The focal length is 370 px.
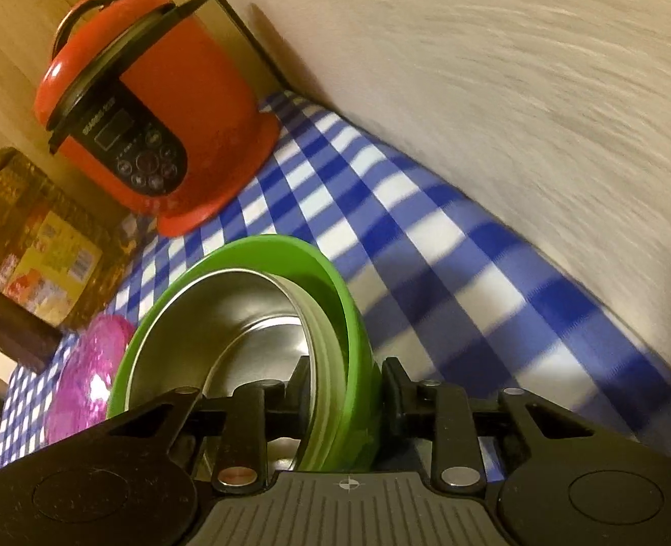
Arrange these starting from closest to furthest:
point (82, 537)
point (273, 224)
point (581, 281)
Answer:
point (82, 537) → point (581, 281) → point (273, 224)

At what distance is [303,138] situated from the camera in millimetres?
391

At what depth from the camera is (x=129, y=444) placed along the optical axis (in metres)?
0.061

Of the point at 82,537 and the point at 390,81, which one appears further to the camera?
the point at 390,81

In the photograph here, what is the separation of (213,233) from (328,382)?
0.309m

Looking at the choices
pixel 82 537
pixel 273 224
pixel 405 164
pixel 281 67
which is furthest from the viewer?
pixel 281 67

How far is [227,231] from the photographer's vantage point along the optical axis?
0.367 metres

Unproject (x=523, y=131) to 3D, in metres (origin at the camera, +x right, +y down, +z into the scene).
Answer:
(0.074, -0.056, 0.130)

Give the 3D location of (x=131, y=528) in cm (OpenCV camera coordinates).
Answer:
(-3.0, 3.7, 4.0)

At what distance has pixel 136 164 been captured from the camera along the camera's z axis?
321 millimetres

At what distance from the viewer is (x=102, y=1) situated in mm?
259

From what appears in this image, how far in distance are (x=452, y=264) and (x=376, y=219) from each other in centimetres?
7.1

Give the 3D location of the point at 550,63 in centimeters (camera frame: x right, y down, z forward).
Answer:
(6.4, -6.3, 8.9)

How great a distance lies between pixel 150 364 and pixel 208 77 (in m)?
0.293

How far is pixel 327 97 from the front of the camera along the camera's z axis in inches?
15.28

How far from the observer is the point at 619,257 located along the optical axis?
0.119m

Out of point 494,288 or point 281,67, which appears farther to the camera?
point 281,67

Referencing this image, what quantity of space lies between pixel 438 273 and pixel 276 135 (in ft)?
0.951

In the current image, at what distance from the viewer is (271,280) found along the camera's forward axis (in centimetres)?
13.7

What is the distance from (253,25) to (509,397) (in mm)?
522

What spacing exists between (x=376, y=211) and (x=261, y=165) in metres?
0.187

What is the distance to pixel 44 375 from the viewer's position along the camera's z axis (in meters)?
0.484

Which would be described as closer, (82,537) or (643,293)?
(82,537)
